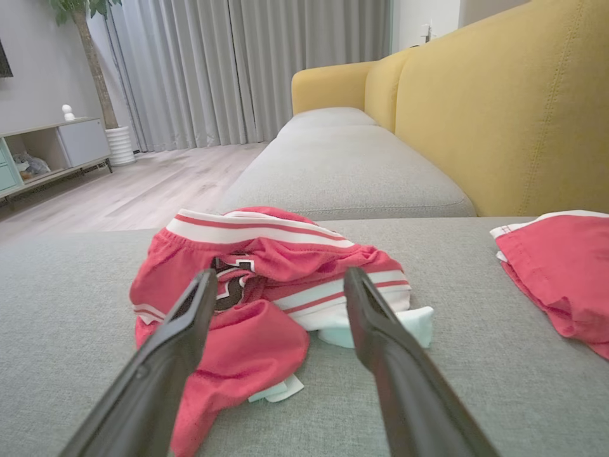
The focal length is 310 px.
The surface at x=134, y=17 or the surface at x=285, y=430: which one is farther away from the camera? Answer in a sentence.
It would be the surface at x=134, y=17.
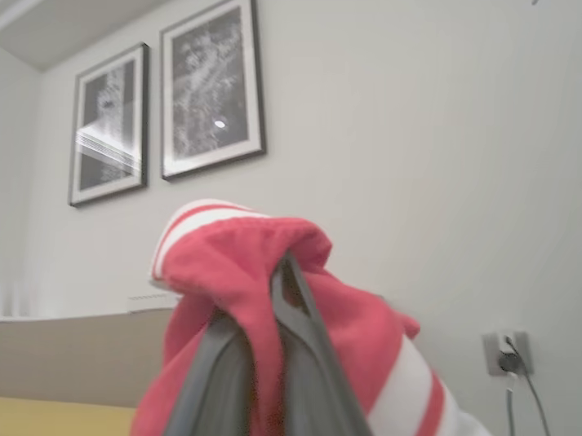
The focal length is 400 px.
The surface at x=105, y=45 or the surface at x=106, y=271: which one is farther away from the camera? Answer in a sentence.
It would be the surface at x=105, y=45.
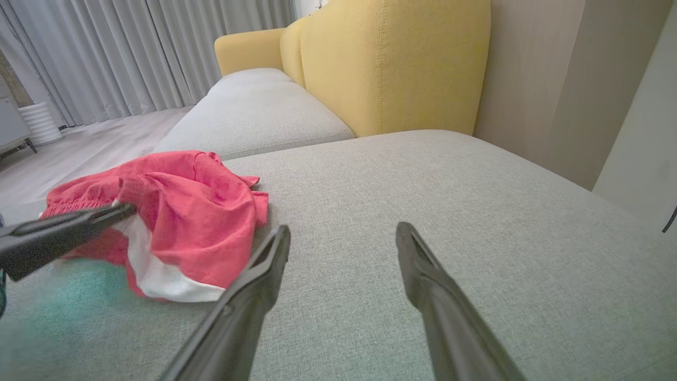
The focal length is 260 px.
The surface at x=150, y=61 or the surface at x=232, y=184: which one is farther away from the camera? Answer in a sentence.
It would be the surface at x=150, y=61.
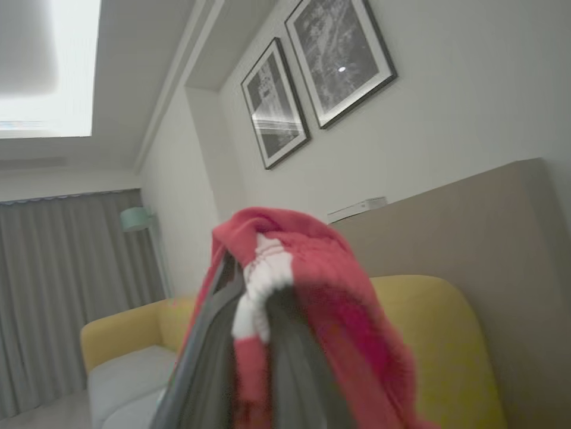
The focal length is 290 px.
The surface at x=78, y=302 or the surface at x=217, y=162: which one is farther away from the camera? Answer in a sentence.
It would be the surface at x=78, y=302.
